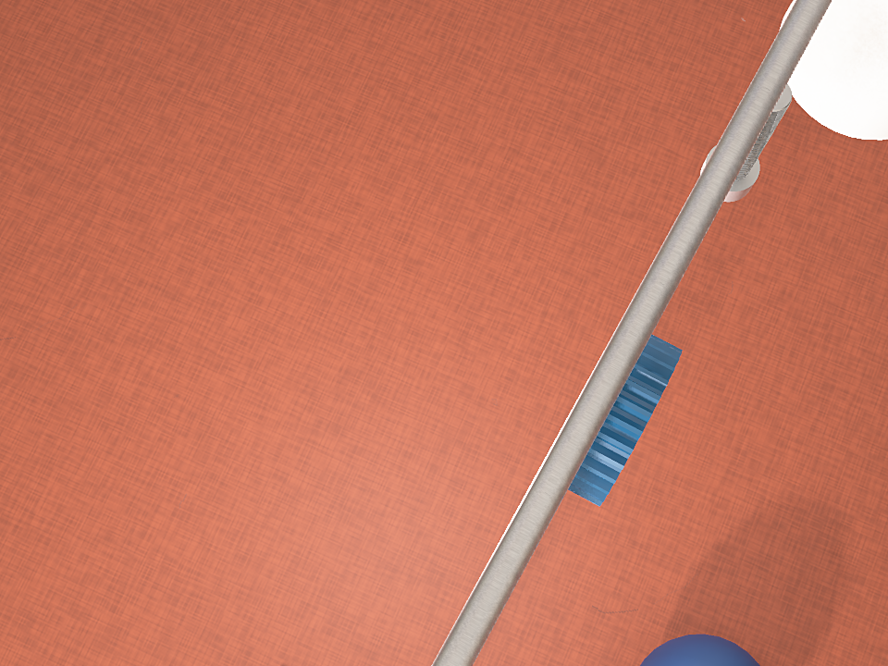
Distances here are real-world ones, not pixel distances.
Input: Estimate the distance that separates the spot at pixel [782, 603] and the spot at pixel [649, 665].
Output: 10.1 cm
Input: Let me know the depth of the gear @ [626, 421].
Output: 37.0 cm
Input: distance camera the spot at pixel [461, 342]
Output: 80.1 cm
